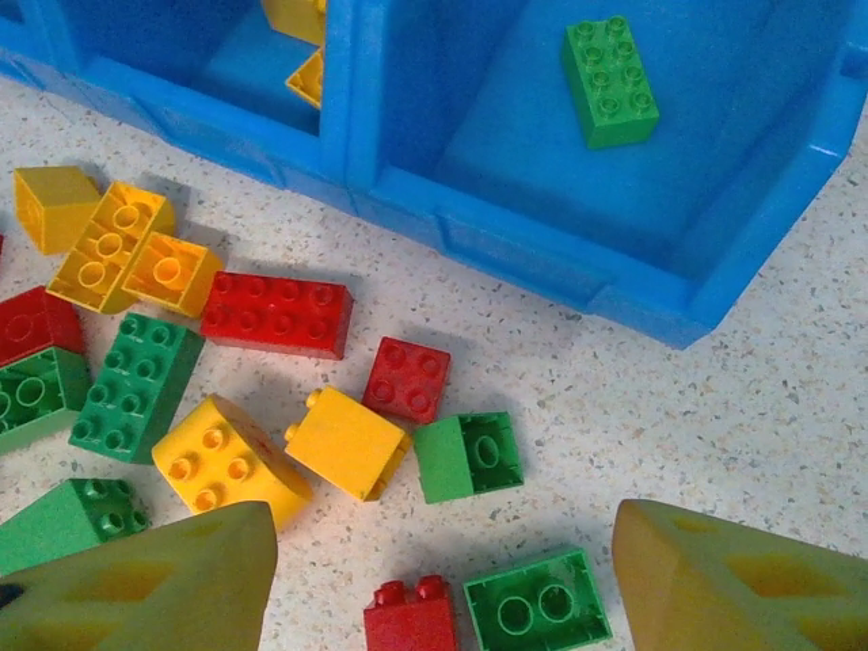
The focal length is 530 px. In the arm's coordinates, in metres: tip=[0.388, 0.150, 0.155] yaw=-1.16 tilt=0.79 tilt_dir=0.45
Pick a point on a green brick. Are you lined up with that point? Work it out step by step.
Green brick: at (137, 392)
Spot straight below the gripper: (458, 519)
Offset right in the image ≈ -0.140 m
Offset up in the image ≈ 0.054 m
Image right, in the arm's axes = (cos(yaw), sin(yaw)) = (cos(-1.16), sin(-1.16)) = (0.399, -0.917)
Image up, in the arm's axes = (-sin(yaw), cos(yaw)) = (0.917, 0.399)
Move = offset right · image right + offset up · image up = -0.140 · (0.399, -0.917) + 0.054 · (0.917, 0.399) = (-0.006, 0.150) m
Goal = tip + move = (0.388, 0.150) + (-0.006, 0.150) = (0.382, 0.300) m
Distance to move = √((-0.006)² + 0.150²) = 0.150 m
Lined up (within 0.02 m)? 0.150 ≥ 0.02, so no
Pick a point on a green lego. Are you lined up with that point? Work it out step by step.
Green lego: at (616, 107)
Spot straight below the gripper: (458, 519)
Offset right in the image ≈ 0.080 m
Offset up in the image ≈ 0.184 m
Image right, in the arm's axes = (cos(yaw), sin(yaw)) = (cos(-1.16), sin(-1.16)) = (0.399, -0.917)
Image up, in the arm's axes = (-sin(yaw), cos(yaw)) = (0.917, 0.399)
Move = offset right · image right + offset up · image up = 0.080 · (0.399, -0.917) + 0.184 · (0.917, 0.399) = (0.201, 0.000) m
Goal = tip + move = (0.388, 0.150) + (0.201, 0.000) = (0.589, 0.150) m
Distance to move = √(0.201² + 0.000²) = 0.201 m
Lined up (within 0.02 m)? 0.201 ≥ 0.02, so no
